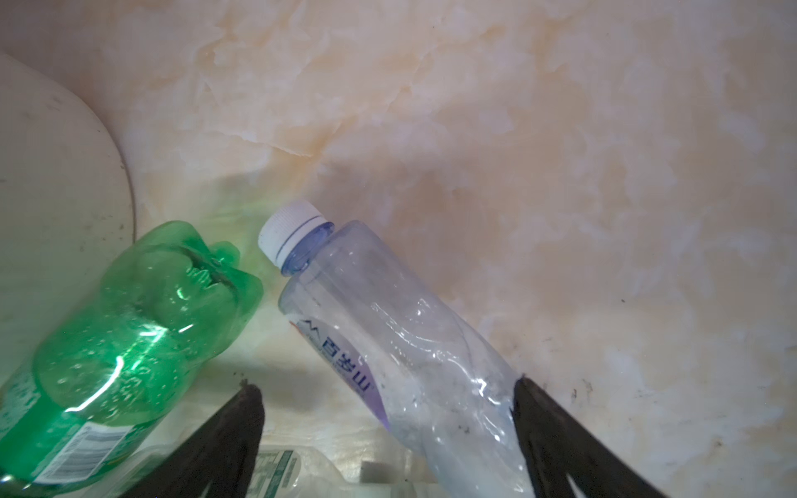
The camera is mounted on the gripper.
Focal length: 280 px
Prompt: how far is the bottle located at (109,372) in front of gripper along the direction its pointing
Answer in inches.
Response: ~0.7 in

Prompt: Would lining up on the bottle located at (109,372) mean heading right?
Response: nope

